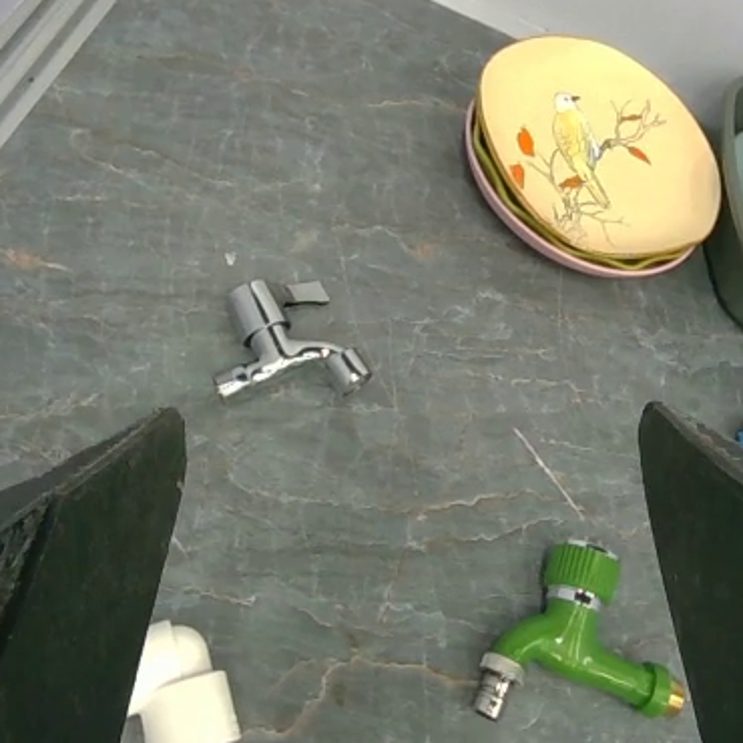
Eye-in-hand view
Q: A point one quarter of the way from the green faucet toward the white elbow fitting lies on which side of the green faucet, right or left?
A) left B) right
A: A)
Q: Pick the item nearer the photo's left edge: the white elbow fitting or the green faucet?
A) the green faucet B) the white elbow fitting
A: B)
